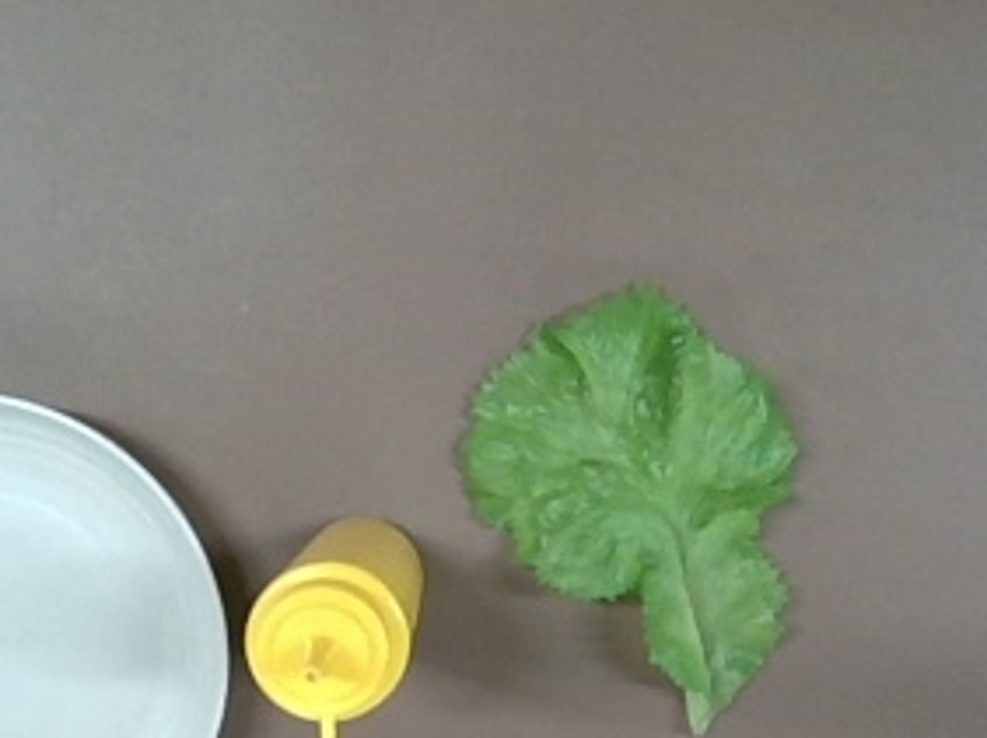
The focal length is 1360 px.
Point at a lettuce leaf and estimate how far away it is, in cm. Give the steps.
Location: (628, 456)
Edge pixels: (518, 346), (782, 610)
Span in the image = sqrt((782 - 518)**2 + (610 - 346)**2) = 373 px
Actual span ~ 14.4 cm
Depth = focal length * actual span / span in the image = 1360 * 14.4 / 373 = 52.5 cm
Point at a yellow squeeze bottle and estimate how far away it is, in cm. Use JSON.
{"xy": [334, 620], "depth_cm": 38.1}
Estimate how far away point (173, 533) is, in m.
0.513
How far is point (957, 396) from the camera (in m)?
0.524
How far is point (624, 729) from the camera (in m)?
0.543
